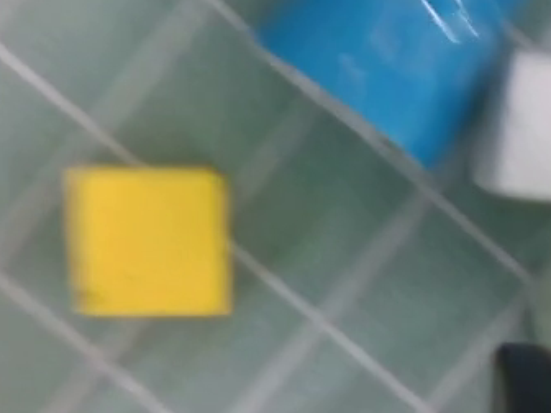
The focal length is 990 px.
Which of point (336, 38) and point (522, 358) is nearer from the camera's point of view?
point (522, 358)

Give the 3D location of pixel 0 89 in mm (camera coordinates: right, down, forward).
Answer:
(-87, -38, 323)

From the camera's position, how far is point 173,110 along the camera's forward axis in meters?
0.32

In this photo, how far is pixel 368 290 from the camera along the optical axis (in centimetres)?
32.5

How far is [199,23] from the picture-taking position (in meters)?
0.32

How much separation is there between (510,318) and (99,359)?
13.3 cm

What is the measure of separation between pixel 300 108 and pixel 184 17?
0.156 feet

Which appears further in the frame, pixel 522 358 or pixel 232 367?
pixel 232 367

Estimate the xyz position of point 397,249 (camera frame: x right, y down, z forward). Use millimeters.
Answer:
(40, 14, 324)

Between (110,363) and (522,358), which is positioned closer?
(522,358)

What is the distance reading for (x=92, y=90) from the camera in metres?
0.32

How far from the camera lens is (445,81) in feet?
0.86

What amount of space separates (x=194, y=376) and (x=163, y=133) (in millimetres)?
79

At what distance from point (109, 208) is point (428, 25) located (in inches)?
4.03

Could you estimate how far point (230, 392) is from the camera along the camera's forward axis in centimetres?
32.6

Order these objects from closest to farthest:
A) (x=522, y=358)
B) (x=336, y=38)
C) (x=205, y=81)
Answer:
(x=522, y=358) < (x=336, y=38) < (x=205, y=81)

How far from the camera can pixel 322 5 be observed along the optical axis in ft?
0.86

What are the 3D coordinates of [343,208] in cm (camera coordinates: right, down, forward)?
(2.2, 0.1, 32.3)

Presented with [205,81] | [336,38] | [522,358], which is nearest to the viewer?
[522,358]

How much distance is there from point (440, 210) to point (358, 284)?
0.04 metres

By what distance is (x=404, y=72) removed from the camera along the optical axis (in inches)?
10.12

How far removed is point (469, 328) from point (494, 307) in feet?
0.04

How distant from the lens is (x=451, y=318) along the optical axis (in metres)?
0.32
